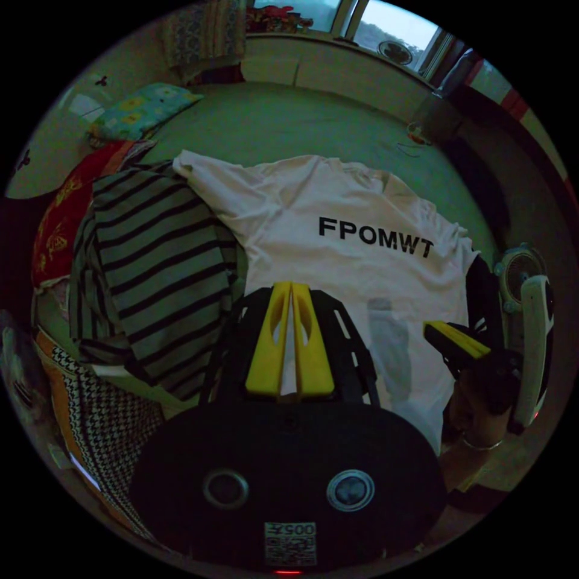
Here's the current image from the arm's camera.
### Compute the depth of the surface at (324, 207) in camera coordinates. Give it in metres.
0.50 m, roughly.

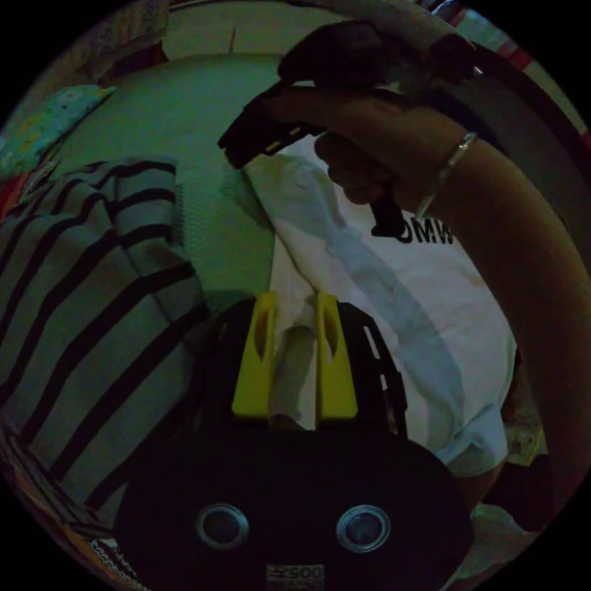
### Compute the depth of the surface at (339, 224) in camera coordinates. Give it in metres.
0.35 m, roughly.

